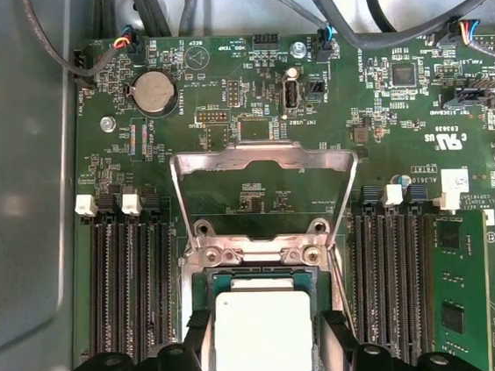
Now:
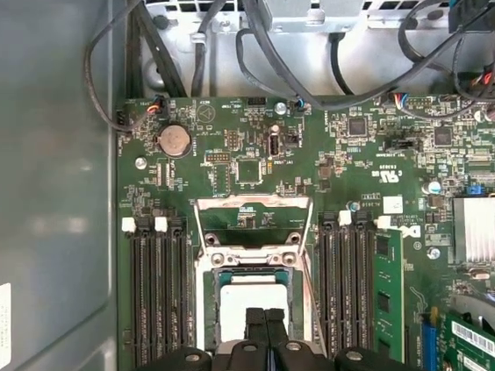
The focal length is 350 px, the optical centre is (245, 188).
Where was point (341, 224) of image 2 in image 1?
[388, 203]
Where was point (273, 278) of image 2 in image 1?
[290, 282]
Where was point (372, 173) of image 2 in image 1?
[425, 137]
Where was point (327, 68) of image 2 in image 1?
[358, 5]
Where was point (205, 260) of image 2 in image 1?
[195, 257]
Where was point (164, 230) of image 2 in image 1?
[135, 212]
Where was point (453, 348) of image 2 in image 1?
out of view
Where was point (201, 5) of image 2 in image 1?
out of view
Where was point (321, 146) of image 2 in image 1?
[354, 100]
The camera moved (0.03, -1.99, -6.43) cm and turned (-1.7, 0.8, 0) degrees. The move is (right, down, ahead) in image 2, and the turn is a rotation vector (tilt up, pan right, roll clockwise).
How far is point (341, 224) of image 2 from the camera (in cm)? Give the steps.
Match in image 1: (388, 203)
Lens distortion: small
With the camera's turn undone = (388, 203) rotated by (1.7, -0.8, 0) degrees = (382, 193)
Shift in x = 382 - 341 = 41 px
Pixels from centre = 382 - 245 = 137 px
Depth = (focal length · move right - pixels from centre · move ahead) / shift = (350 · 0.03 - 137 · (-6.43)) / 41 = (10.5 - (-880.91)) / 41 = 891.41 / 41 = 21.7 cm
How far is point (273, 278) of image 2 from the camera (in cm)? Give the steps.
Match in image 1: (290, 282)
Lens distortion: small
With the camera's turn undone = (290, 282) rotated by (1.7, -0.8, 0) degrees = (285, 271)
Shift in x = 285 - 273 = 12 px
Pixels from centre = 285 - 245 = 40 px
Depth = (focal length · move right - pixels from centre · move ahead) / shift = (350 · 0.03 - 40 · (-6.43)) / 12 = (10.5 - (-257.2)) / 12 = 267.7 / 12 = 22.3 cm
